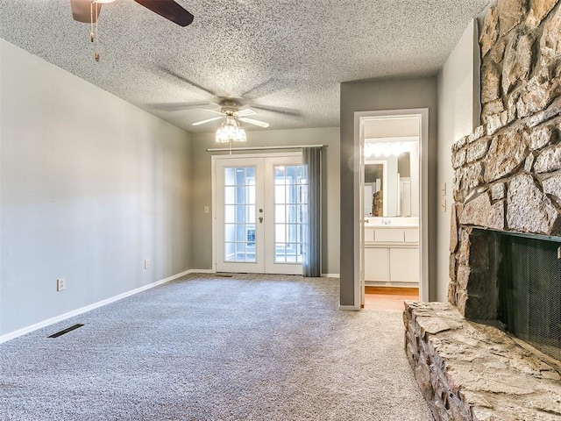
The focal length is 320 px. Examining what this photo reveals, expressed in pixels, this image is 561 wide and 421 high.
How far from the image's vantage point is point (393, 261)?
4305mm

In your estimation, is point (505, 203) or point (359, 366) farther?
point (359, 366)

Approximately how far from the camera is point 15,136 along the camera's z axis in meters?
2.61

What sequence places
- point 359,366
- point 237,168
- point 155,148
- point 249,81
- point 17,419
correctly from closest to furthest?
point 17,419
point 359,366
point 249,81
point 155,148
point 237,168

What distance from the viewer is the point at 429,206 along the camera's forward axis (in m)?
3.17

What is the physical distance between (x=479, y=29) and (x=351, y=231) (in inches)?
76.9

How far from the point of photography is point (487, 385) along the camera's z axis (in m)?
1.24

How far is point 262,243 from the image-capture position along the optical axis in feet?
17.4

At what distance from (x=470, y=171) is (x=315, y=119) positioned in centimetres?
296

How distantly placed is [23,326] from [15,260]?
562 millimetres

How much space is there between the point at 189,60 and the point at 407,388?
9.85 ft

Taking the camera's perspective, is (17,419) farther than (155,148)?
No

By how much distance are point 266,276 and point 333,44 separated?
3541mm

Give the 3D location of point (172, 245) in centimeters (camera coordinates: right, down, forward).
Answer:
(-168, 54, 493)

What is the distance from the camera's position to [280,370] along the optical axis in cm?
204

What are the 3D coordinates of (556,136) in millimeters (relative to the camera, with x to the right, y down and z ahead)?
(1093, -294, 1262)

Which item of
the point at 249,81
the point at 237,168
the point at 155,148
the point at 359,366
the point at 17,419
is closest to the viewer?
the point at 17,419

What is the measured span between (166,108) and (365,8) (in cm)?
291

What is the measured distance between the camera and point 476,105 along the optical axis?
2248 mm

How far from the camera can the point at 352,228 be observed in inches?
130

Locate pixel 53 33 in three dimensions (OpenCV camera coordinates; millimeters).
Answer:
(-1754, -1362, 2455)

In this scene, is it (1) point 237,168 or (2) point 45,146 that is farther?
(1) point 237,168

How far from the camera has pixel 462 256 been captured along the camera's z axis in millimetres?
2123
